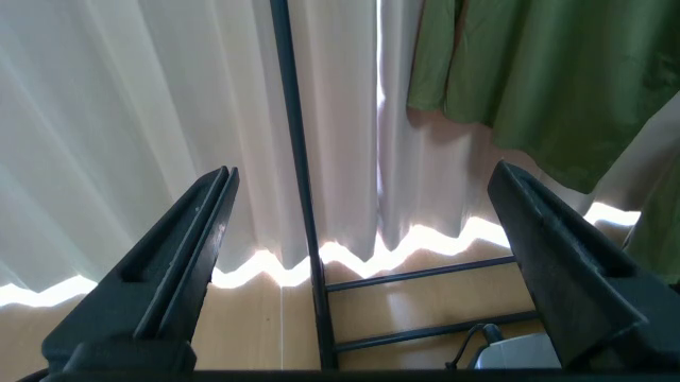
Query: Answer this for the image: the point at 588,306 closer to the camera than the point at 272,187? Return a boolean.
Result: true
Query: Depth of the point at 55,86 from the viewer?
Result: 0.620 m
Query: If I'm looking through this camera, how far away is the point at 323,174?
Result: 0.876 m
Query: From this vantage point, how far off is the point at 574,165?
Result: 0.597 m
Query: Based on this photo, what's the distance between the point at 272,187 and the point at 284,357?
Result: 0.408 m
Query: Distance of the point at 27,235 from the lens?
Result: 0.848 m
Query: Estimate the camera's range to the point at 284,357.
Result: 0.824 m
